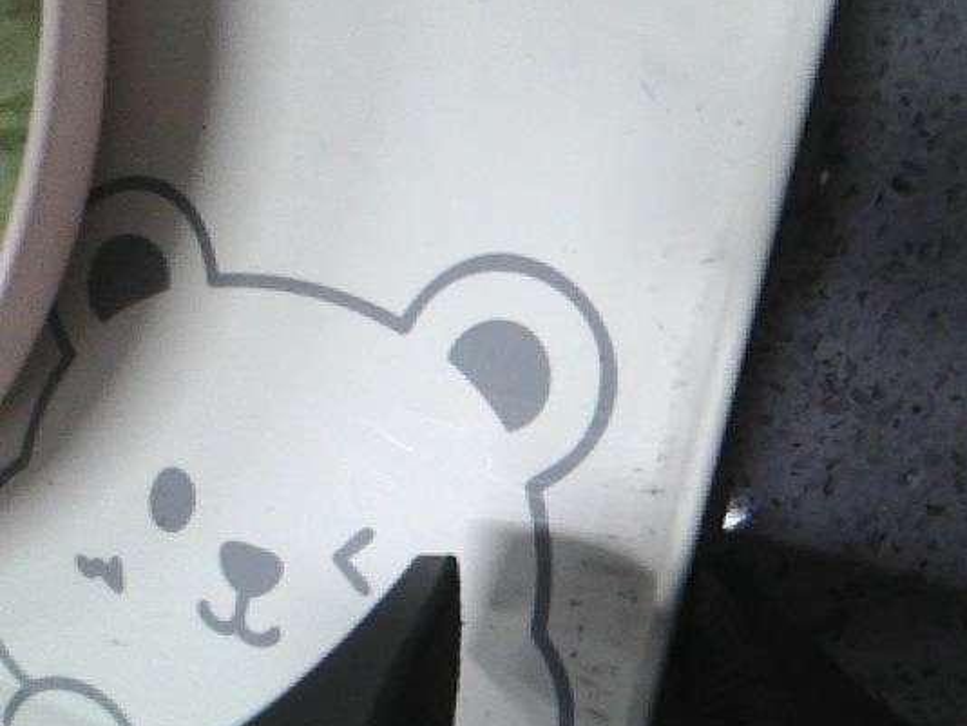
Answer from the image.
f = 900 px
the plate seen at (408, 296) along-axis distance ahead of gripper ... 34 millimeters
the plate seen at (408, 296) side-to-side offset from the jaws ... Left 26 millimeters
